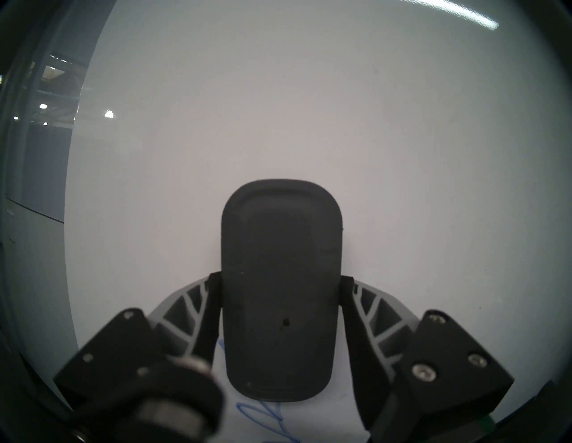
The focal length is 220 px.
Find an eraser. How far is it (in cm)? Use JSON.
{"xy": [280, 247], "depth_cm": 10.5}
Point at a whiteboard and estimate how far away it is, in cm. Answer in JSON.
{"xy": [278, 108], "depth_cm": 15.5}
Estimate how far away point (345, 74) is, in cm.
15.6
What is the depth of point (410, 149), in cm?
15.4
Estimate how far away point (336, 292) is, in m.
0.109
